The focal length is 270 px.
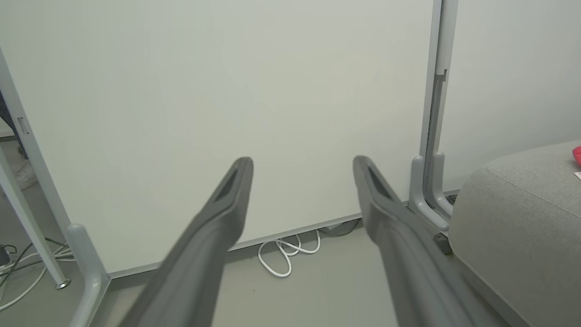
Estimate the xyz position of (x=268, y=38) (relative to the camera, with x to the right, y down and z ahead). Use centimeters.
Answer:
(-4.9, -28.5, 58.7)

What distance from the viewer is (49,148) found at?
59.2cm

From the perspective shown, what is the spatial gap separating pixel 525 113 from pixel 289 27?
2.853ft

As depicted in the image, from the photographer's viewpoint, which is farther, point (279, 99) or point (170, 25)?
point (279, 99)

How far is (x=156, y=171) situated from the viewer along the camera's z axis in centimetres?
65.9

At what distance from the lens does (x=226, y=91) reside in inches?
24.29

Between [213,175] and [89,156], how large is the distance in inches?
10.71

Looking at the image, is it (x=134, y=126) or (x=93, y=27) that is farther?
(x=134, y=126)

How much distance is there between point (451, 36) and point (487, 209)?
479 mm

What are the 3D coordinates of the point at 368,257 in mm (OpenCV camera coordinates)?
(236, 280, 789)

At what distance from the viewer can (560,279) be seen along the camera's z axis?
1.214 feet

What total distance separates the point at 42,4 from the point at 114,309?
72.8cm

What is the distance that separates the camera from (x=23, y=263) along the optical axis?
3.036 ft

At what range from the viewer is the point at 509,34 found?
0.698 m

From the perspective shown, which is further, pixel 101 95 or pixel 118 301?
pixel 118 301

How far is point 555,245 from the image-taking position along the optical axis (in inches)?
14.78

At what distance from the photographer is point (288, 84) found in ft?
2.090

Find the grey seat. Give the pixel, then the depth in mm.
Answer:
(549,228), 386 mm
